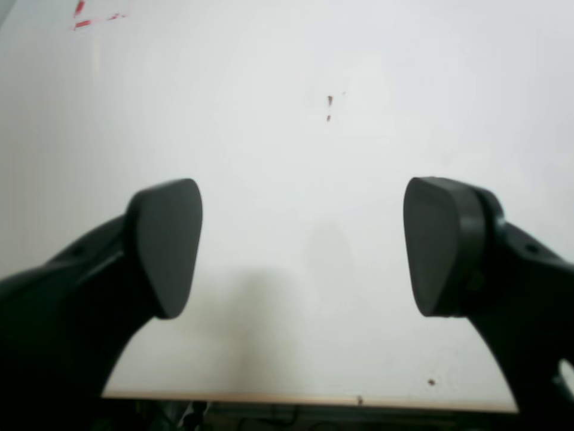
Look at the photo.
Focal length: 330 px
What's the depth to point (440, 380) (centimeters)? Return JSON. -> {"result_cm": 15.7}
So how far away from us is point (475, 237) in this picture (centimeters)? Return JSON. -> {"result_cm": 6.8}
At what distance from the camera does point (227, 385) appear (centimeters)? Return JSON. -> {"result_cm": 19.3}
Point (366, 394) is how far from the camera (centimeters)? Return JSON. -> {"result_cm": 16.7}
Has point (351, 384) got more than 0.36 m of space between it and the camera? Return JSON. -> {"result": false}
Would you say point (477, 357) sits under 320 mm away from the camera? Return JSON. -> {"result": true}
